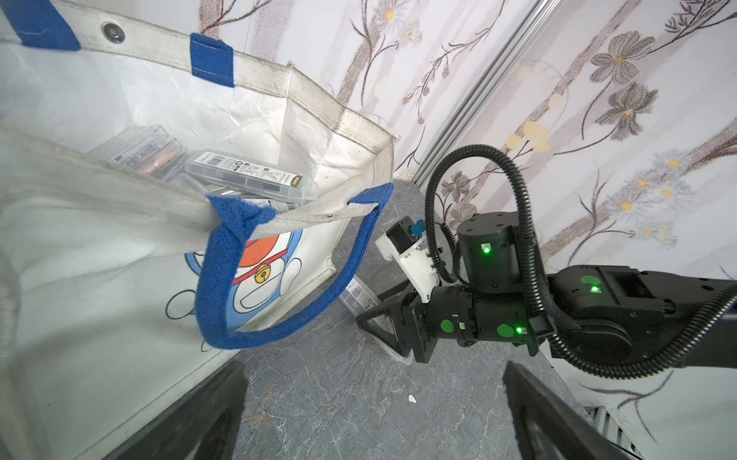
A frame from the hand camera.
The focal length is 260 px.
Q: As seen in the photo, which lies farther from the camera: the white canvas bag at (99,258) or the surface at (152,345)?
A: The surface at (152,345).
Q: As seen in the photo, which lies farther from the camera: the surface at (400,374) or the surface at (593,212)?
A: The surface at (593,212).
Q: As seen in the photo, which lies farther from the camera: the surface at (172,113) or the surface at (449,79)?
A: The surface at (449,79).
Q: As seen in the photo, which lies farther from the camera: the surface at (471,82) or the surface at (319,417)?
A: The surface at (471,82).
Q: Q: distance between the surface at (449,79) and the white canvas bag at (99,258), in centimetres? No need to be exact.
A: 75 cm.
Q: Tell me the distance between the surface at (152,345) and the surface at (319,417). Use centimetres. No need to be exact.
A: 17 cm.
